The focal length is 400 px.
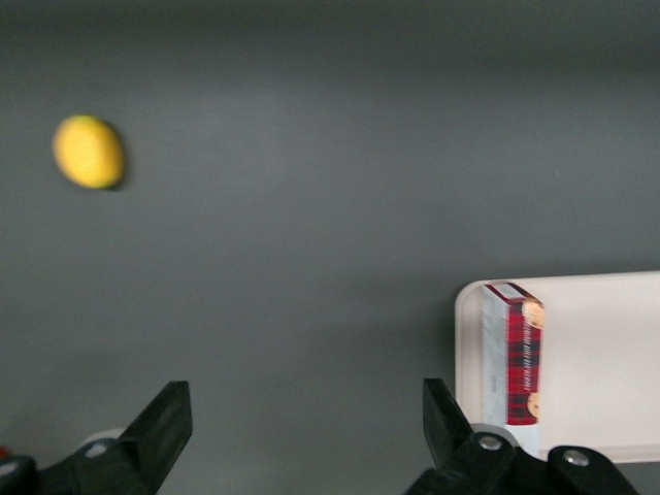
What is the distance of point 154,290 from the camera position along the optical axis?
50.6 centimetres

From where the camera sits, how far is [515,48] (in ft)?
1.51

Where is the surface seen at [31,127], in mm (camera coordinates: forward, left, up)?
(469, 356, 148)

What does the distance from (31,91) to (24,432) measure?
0.44 m

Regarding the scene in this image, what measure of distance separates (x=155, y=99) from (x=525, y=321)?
484 mm

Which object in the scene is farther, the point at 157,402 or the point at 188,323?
the point at 188,323

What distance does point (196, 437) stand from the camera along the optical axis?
53.8cm

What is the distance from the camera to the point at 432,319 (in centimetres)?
51.8

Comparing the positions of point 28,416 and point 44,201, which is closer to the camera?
point 44,201

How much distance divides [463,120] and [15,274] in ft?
1.92

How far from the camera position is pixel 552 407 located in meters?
0.54

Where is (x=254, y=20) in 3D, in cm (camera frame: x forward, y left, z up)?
(45.2, 9.0, 26.5)

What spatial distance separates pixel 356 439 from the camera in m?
0.54

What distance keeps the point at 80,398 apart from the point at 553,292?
63.5cm

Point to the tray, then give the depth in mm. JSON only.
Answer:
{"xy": [607, 370], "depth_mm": 532}

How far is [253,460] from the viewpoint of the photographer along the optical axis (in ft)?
1.79

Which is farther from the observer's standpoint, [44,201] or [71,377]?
[71,377]

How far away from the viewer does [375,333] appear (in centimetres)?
52.0
